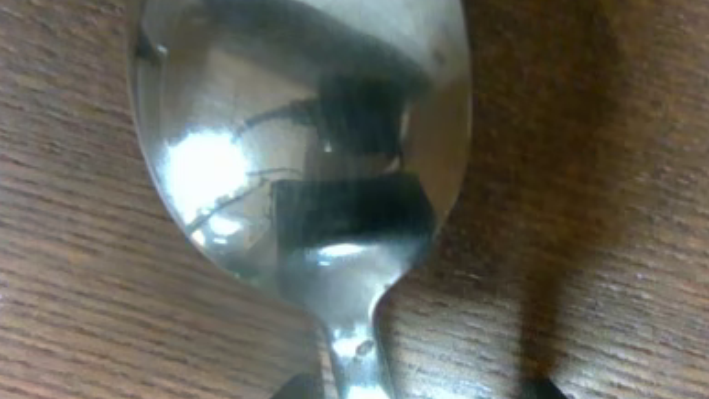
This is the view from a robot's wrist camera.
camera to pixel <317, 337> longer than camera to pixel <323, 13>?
Yes.

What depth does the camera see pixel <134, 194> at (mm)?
94mm.

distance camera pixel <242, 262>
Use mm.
77mm.

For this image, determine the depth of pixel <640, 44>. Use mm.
81mm.

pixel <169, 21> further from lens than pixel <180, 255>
No.

